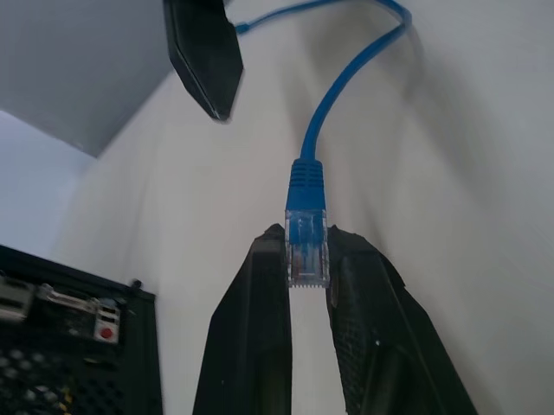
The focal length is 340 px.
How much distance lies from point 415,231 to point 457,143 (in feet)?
0.144

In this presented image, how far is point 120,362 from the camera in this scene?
22.6 centimetres

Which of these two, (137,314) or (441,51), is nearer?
(441,51)

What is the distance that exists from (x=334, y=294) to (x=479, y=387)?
6.9 cm

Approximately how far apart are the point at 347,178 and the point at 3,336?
212 mm

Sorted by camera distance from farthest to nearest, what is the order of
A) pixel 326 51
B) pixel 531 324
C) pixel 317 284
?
pixel 326 51 → pixel 531 324 → pixel 317 284

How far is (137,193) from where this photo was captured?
472 mm

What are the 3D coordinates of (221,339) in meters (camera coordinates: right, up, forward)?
(-0.010, -0.023, 0.061)

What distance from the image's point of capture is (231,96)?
5.06 inches

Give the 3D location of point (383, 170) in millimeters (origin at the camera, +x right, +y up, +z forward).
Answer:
(55, 20, 173)

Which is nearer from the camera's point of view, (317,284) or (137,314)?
(317,284)

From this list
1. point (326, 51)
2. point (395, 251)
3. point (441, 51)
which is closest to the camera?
point (395, 251)

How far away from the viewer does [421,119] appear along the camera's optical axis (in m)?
0.169

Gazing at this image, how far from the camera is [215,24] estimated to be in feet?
0.446

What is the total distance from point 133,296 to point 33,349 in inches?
3.35

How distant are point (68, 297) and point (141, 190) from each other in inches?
9.81

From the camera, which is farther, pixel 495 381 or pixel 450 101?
pixel 450 101

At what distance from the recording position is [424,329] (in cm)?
6.2

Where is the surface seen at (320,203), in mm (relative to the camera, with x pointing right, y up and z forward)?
(12, 2, 96)

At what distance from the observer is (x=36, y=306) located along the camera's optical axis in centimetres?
21.4

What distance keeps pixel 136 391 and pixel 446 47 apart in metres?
0.276

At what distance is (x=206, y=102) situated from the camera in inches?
4.76

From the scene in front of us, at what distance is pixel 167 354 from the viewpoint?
0.848 ft
